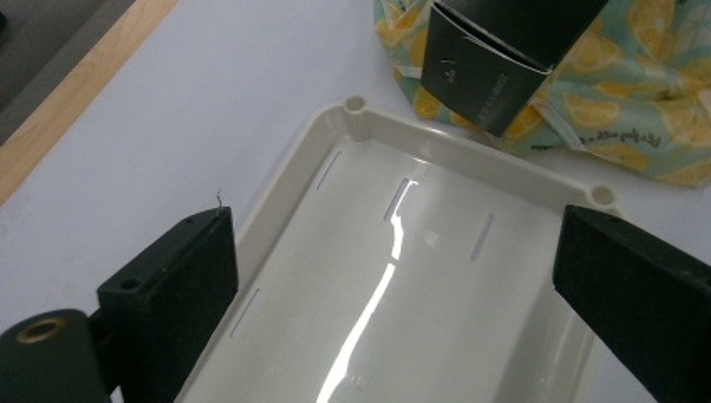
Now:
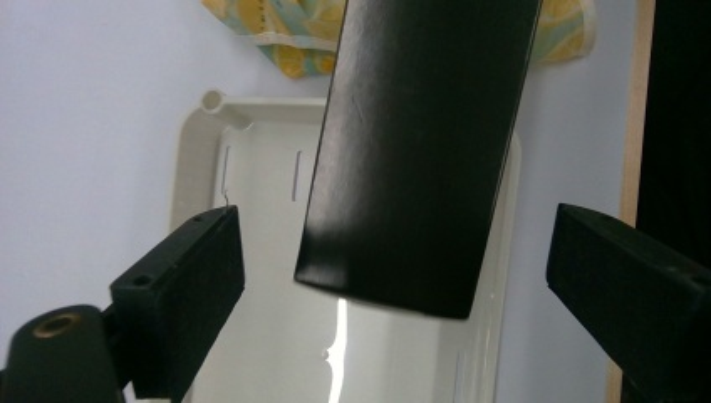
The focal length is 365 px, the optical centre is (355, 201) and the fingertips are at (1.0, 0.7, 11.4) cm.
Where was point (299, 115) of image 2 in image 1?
[420, 145]
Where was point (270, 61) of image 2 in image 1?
[406, 98]
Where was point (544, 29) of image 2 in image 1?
[680, 147]
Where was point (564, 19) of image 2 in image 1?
[702, 146]
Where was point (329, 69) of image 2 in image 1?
[461, 123]
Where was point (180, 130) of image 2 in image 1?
[315, 118]
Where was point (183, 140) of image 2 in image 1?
[312, 128]
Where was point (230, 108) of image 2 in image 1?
[367, 116]
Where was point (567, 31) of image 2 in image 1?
[701, 157]
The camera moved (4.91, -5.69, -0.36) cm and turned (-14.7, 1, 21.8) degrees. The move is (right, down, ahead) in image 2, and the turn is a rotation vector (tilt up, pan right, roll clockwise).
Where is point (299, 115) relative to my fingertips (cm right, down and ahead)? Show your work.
Same point in image 1: (420, 145)
Lens distortion: small
With the camera's turn undone = (420, 145) rotated by (14.7, -1, -21.8) degrees = (373, 24)
Parallax in y = 24 - 115 = -91 px
Pixels from centre = 24 - 201 = -177 px
Depth = (focal length * move down - pixels from centre * move ahead) / parallax = (365 * (-5.69) - (-177) * (-0.36)) / (-91) = (-2076.85 - 63.72) / (-91) = -2140.57 / (-91) = 23.5 cm
Right of the camera = (x - centre x) * depth / focal length = (299 - 355) * 23.5 / 365 = -3.6 cm
Down from the camera = (y - centre y) * depth / focal length = (115 - 201) * 23.5 / 365 = -5.5 cm
Offset = (right, down, depth) - fingertips = (-3.6, -5.5, 23.5) - (1.0, 0.7, 11.4) = (-4.6, -6.2, 12.1) cm
Between the fingers? no
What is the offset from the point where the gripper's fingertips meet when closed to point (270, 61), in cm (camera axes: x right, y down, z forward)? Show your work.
Same point in image 1: (406, 98)
Lens distortion: small
With the camera's turn undone = (406, 98) rotated by (14.7, -1, -21.8) degrees = (339, -24)
Parallax in y = -24 - 61 = -85 px
Pixels from centre = -24 - 201 = -225 px
Depth = (focal length * move down - pixels from centre * move ahead) / parallax = (365 * (-5.69) - (-225) * (-0.36)) / (-85) = (-2076.85 - 81) / (-85) = -2157.85 / (-85) = 25.4 cm
Right of the camera = (x - centre x) * depth / focal length = (270 - 355) * 25.4 / 365 = -5.9 cm
Down from the camera = (y - centre y) * depth / focal length = (61 - 201) * 25.4 / 365 = -9.7 cm
Offset = (right, down, depth) - fingertips = (-5.9, -9.7, 25.4) - (1.0, 0.7, 11.4) = (-6.9, -10.4, 14.0) cm
Between the fingers? no
